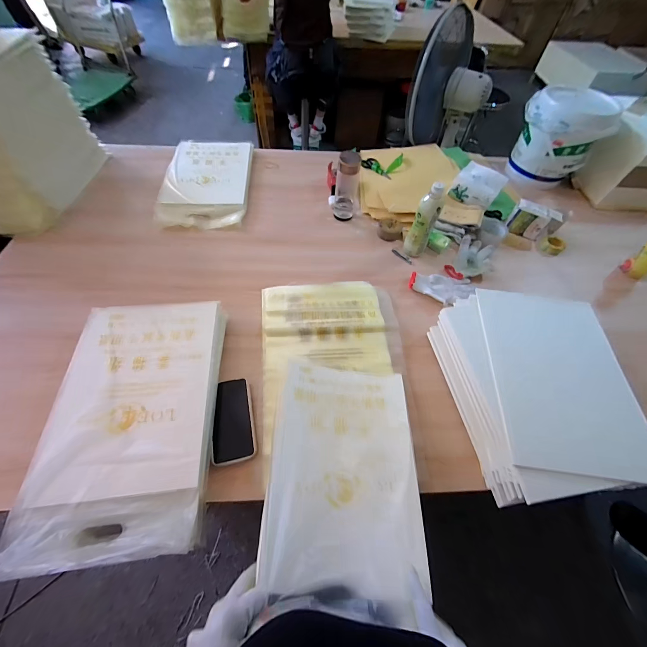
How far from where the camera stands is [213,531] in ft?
3.65

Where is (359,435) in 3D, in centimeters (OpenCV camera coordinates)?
(6.6, 20.6, 52.7)

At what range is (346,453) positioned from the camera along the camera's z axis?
496 millimetres

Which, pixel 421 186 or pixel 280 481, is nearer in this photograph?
pixel 280 481

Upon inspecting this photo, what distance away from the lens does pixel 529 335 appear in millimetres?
662

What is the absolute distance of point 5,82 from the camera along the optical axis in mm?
685

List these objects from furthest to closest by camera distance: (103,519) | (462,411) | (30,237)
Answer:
1. (30,237)
2. (462,411)
3. (103,519)

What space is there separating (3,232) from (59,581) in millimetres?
1202

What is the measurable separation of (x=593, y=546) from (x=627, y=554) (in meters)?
0.10

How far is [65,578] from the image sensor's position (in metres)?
1.03

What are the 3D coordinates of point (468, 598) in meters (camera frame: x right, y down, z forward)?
(0.561, 1.063, 1.110)

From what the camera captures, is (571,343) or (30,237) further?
(30,237)

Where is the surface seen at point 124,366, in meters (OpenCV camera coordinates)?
(-0.396, 0.085, 0.569)

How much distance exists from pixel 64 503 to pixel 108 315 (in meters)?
0.36

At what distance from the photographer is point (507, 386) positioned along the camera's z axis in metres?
0.69

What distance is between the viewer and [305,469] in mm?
473

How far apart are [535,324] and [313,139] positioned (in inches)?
87.21

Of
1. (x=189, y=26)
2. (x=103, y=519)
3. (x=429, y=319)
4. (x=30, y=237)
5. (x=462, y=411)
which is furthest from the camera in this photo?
(x=189, y=26)

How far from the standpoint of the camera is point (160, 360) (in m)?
0.58

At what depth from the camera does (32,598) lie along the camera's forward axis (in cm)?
100.0

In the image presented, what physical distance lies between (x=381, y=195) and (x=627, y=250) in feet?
2.42

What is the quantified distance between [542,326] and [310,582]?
665mm

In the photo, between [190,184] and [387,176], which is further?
[387,176]
